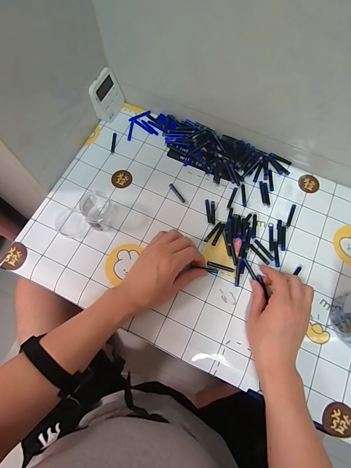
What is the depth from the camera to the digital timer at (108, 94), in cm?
55.0
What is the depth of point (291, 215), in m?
0.500
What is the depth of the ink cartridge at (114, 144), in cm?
55.4
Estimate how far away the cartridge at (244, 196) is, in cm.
51.8
